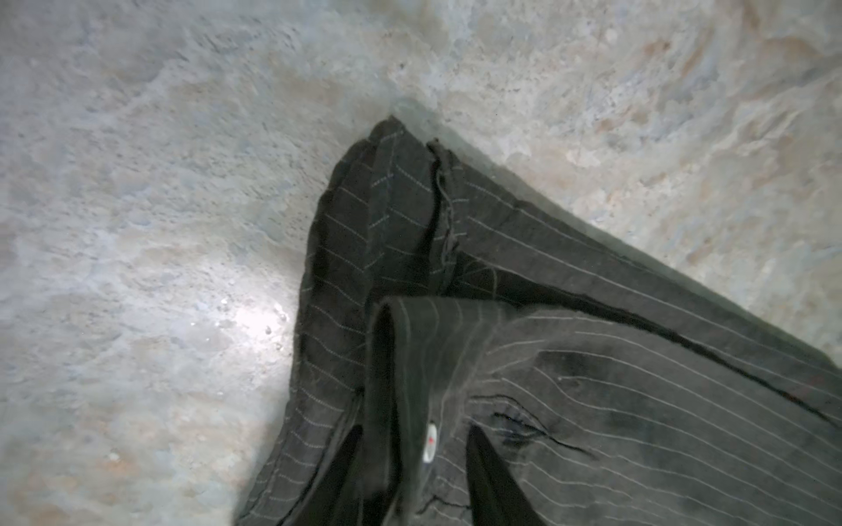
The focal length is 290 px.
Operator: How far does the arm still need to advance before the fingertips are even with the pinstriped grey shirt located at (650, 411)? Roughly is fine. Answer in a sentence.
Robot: Projected onto the approach axis, the distance from the fingertips to the pinstriped grey shirt located at (650, 411) comes to 5 centimetres.
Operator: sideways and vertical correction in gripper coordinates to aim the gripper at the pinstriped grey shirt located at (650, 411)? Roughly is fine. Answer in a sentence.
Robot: To center the pinstriped grey shirt located at (650, 411) on the tool axis, the gripper moves 13 centimetres right and 5 centimetres down.
